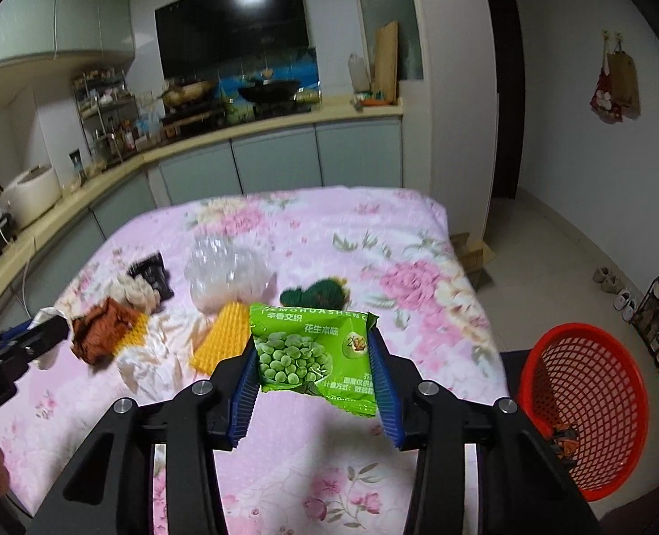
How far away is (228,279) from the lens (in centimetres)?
25.1

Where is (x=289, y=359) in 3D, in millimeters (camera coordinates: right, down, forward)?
(-15, 35, 102)

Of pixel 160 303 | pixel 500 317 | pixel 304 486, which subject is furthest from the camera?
pixel 500 317

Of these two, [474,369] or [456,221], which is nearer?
[474,369]

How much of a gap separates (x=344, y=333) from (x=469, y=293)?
0.713 feet

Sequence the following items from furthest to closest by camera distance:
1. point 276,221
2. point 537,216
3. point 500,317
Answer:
1. point 537,216
2. point 500,317
3. point 276,221

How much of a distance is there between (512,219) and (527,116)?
912mm

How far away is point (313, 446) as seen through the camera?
16.3cm

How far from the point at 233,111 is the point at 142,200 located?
31.32 inches

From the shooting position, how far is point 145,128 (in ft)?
3.93

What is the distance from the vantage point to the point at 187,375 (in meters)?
0.21

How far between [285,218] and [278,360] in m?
0.35

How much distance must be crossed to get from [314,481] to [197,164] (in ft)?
4.00

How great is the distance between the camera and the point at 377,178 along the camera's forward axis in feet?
3.96

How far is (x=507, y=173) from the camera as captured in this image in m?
1.86

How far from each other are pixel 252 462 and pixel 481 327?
0.23m

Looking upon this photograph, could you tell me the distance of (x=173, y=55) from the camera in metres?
1.00

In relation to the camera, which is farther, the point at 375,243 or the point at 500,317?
the point at 500,317

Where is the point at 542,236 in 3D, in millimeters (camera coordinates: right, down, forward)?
(1473, -213, 1470)

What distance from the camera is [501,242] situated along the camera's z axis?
1468mm

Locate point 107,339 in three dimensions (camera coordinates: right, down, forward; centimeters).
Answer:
(-23.7, 7.8, 21.6)

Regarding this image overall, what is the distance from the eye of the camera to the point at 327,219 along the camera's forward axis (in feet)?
1.35

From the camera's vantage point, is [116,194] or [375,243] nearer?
[375,243]
